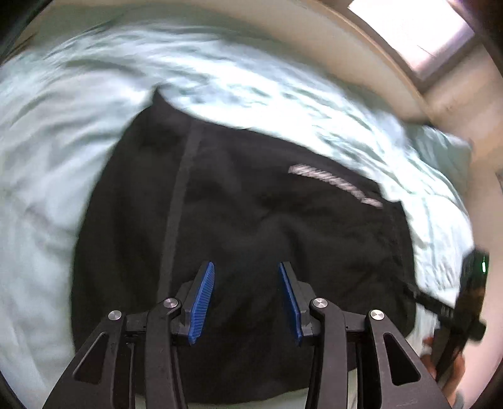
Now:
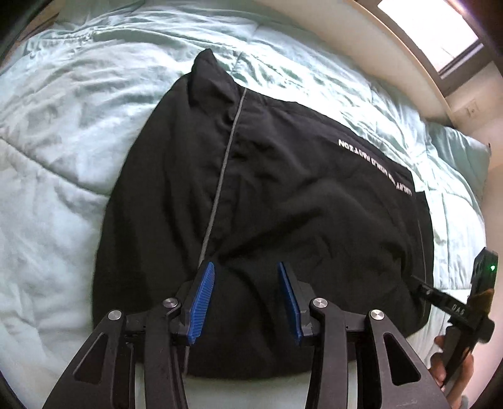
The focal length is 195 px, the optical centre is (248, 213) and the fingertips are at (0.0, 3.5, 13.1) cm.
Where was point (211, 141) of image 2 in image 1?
[165, 181]
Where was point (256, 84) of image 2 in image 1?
[217, 108]
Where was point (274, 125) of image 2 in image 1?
[228, 157]
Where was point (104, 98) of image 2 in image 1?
[70, 137]
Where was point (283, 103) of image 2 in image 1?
[238, 132]
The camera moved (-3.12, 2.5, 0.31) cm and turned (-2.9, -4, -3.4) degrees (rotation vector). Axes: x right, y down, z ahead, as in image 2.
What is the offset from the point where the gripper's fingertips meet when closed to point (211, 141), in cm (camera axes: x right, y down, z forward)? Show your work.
Match in image 1: (165, 181)
Lens distortion: too large to triangulate
Depth ≈ 15.1 cm
Right of the camera ≈ -3.1 cm
Down from the camera ≈ -6.0 cm
Offset = (right, down, depth) - fingertips = (-3.1, -6.0, 15.1) - (0.0, 3.5, 13.1) = (-3.1, -9.5, 2.0) cm
Between the fingers? no
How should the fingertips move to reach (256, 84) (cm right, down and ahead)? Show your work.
Match in image 1: (217, 108)
Lens distortion: too large to triangulate
Depth ≈ 25.6 cm
Right of the camera ≈ 1.2 cm
Down from the camera ≈ -20.1 cm
Offset = (right, down, depth) - fingertips = (1.2, -20.1, 25.6) - (0.0, 3.5, 13.1) = (1.2, -23.6, 12.5) cm
Between the fingers? no
